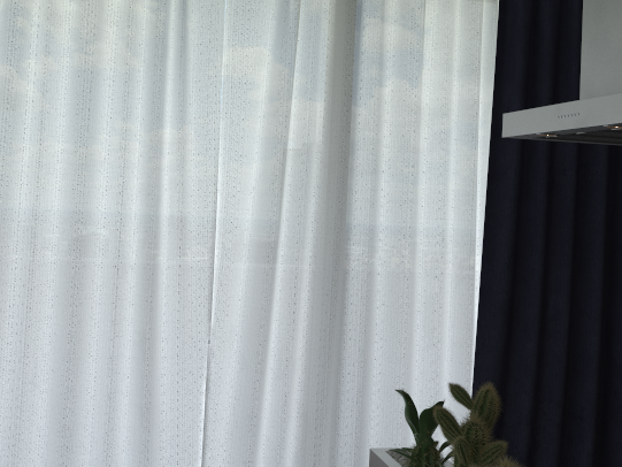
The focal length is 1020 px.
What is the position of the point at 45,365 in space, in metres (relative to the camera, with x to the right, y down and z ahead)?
(-0.85, 0.42, 3.35)

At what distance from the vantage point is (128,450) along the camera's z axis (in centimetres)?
340

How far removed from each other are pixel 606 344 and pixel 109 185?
1852 mm

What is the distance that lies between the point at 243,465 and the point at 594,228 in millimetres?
1467

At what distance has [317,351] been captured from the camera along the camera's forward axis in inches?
137

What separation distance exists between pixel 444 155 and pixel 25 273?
1453 millimetres

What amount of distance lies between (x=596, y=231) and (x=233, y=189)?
4.25 feet

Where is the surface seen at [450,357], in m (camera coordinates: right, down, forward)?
(0.49, 0.43, 3.62)

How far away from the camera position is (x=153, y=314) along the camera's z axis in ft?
10.9

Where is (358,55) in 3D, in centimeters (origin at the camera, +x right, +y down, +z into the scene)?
(16, -61, 347)

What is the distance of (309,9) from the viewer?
345cm

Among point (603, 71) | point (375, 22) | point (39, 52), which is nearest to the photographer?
point (603, 71)

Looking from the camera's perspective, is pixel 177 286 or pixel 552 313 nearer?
pixel 177 286

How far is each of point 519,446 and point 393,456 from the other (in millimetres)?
1036

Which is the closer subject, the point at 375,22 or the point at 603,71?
the point at 603,71

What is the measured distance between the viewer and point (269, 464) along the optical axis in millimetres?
3486

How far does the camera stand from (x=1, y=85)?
3.21 meters

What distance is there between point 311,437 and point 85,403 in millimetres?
751

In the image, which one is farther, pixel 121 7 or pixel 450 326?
pixel 450 326

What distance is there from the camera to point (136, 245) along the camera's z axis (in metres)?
3.38

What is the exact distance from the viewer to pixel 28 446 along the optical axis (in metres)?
3.32

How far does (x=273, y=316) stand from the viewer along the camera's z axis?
3481 mm

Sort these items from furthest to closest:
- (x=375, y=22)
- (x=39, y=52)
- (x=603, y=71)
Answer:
(x=375, y=22), (x=39, y=52), (x=603, y=71)
